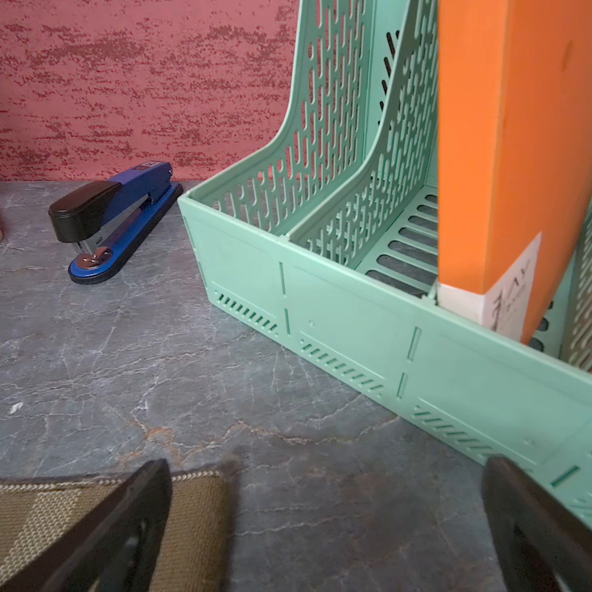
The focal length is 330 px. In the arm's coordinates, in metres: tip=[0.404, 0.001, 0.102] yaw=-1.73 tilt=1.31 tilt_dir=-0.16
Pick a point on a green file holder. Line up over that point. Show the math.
Green file holder: pixel (365, 316)
Spot straight below the gripper: (328, 563)
Error right in the image ~ 0.021 m
Error up in the image ~ 0.080 m
Image right, in the arm's axes = (cos(yaw), sin(yaw)) = (cos(-1.73), sin(-1.73)) = (-0.159, -0.987)
Image up, in the arm's axes = (-sin(yaw), cos(yaw)) = (0.987, -0.159)
Move = error right * image right + error up * image up = 0.021 * (-0.159, -0.987) + 0.080 * (0.987, -0.159) = (0.076, -0.033) m
Goal = tip + move = (0.404, 0.001) + (0.076, -0.033) = (0.480, -0.032) m
Length of the move = sqrt(0.076**2 + (-0.033)**2) = 0.083 m
Already lined up (within 0.02 m)? 0.083 >= 0.02, so no
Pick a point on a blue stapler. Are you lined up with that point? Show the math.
Blue stapler: pixel (116, 220)
Spot straight below the gripper: (328, 563)
Error right in the image ~ -0.196 m
Error up in the image ~ 0.236 m
Image right, in the arm's axes = (cos(yaw), sin(yaw)) = (cos(-1.73), sin(-1.73)) = (-0.159, -0.987)
Image up, in the arm's axes = (-sin(yaw), cos(yaw)) = (0.987, -0.159)
Move = error right * image right + error up * image up = -0.196 * (-0.159, -0.987) + 0.236 * (0.987, -0.159) = (0.264, 0.156) m
Goal = tip + move = (0.404, 0.001) + (0.264, 0.156) = (0.668, 0.157) m
Length of the move = sqrt(0.264**2 + 0.156**2) = 0.307 m
Lined up (within 0.02 m)? 0.307 >= 0.02, so no
